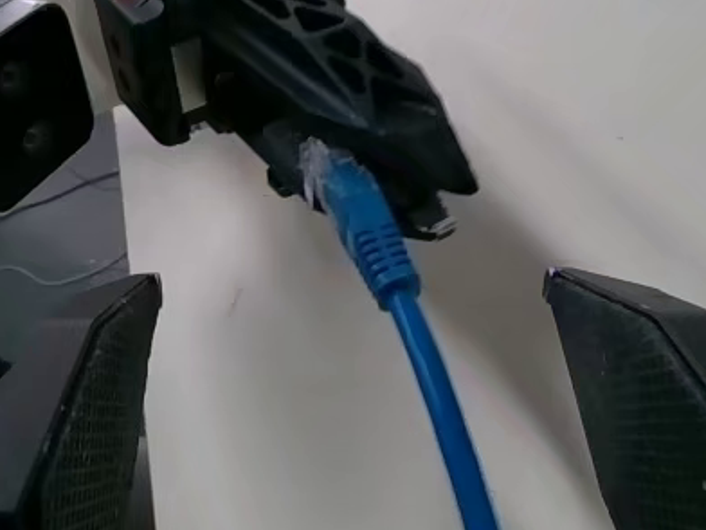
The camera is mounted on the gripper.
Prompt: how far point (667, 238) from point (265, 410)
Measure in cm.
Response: They're about 12.8 cm apart.

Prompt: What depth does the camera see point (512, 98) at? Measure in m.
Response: Estimated at 0.254 m.

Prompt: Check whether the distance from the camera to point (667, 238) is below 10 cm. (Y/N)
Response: N

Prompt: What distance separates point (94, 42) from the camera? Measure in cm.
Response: The depth is 17.7 cm.

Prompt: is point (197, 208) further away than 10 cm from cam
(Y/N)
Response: Y

